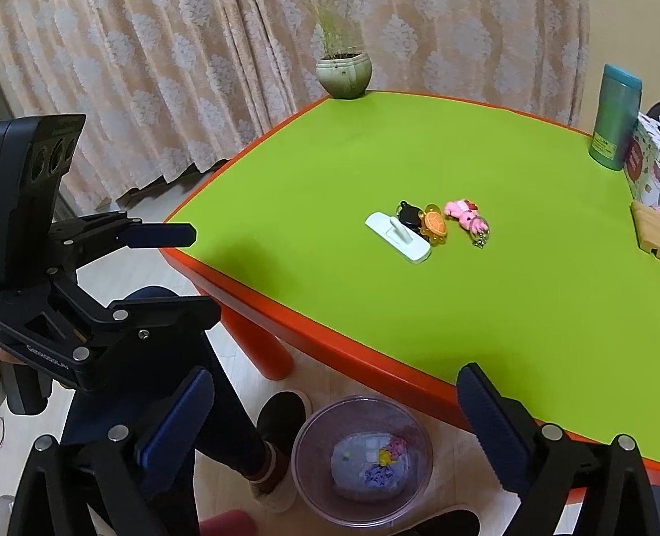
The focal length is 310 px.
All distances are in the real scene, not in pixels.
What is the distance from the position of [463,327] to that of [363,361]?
0.077 m

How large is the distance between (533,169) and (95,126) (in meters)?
1.692

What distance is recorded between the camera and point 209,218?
0.365m

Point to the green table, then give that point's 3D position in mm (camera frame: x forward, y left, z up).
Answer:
[532, 301], at (205, -162, -25)

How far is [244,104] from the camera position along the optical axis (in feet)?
3.509

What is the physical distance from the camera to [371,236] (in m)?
0.284

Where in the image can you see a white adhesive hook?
[398,239]

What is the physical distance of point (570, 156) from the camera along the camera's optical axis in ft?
1.057

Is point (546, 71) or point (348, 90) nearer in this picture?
point (348, 90)

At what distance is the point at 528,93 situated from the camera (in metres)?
0.906

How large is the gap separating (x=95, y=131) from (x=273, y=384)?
4.802ft

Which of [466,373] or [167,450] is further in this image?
[466,373]

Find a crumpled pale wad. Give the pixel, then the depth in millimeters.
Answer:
(358, 465), 508 millimeters

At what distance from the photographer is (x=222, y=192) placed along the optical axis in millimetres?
399

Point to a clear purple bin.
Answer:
[302,438]

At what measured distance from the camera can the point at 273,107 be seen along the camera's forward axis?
3.488 ft

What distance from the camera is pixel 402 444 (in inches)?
20.29

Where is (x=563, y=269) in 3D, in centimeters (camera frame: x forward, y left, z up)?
(21.5, -20.7, 0.1)

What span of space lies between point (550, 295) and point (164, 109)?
1.438m

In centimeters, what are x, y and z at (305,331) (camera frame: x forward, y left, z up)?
(23.3, 1.9, -4.9)

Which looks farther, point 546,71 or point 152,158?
point 152,158
